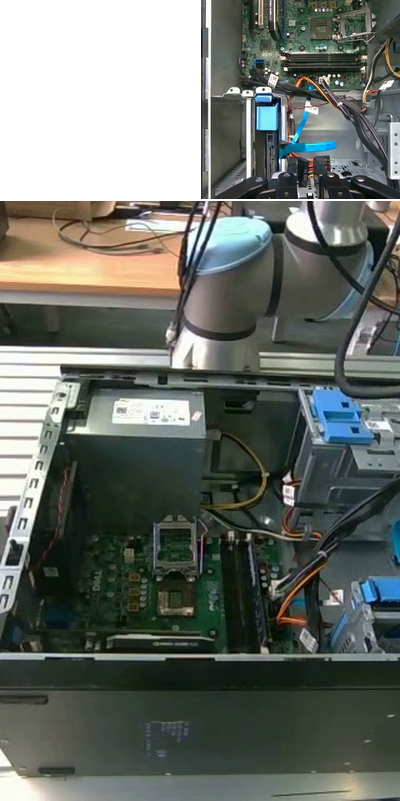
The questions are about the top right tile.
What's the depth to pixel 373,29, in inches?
11.8

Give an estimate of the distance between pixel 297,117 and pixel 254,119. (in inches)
6.2

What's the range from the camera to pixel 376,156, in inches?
8.4

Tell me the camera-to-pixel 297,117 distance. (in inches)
13.2

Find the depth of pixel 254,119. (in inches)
7.3

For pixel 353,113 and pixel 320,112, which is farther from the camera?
pixel 320,112

